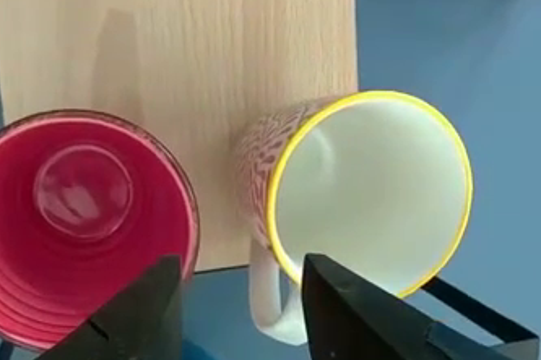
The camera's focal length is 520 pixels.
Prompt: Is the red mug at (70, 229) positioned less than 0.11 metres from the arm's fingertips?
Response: no

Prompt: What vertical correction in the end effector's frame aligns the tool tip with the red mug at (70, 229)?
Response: 0.055 metres down

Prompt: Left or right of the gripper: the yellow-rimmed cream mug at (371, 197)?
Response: right

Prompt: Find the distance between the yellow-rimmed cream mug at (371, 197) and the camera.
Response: ~0.239 metres

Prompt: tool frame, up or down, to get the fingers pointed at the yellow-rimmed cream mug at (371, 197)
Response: down

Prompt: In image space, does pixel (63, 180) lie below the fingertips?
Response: no

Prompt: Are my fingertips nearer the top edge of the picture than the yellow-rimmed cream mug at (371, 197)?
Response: no

